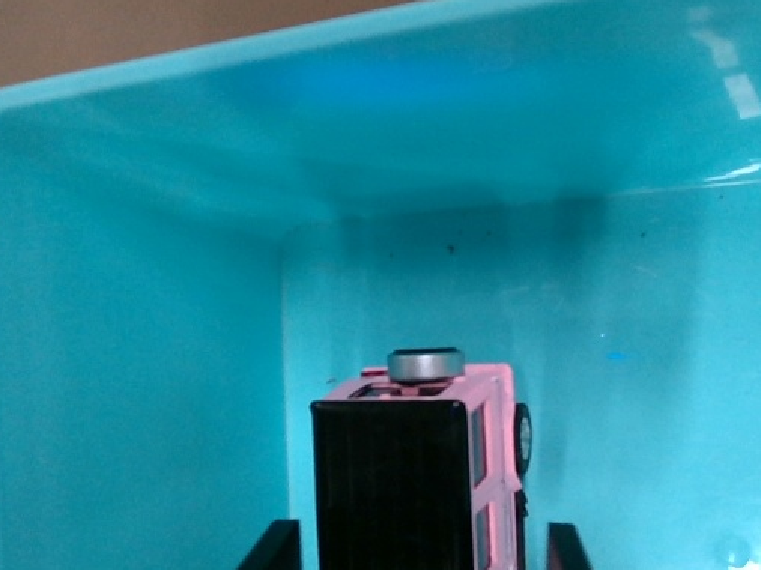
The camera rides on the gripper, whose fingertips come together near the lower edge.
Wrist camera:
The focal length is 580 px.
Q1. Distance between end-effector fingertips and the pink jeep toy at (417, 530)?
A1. approx 2.8 centimeters

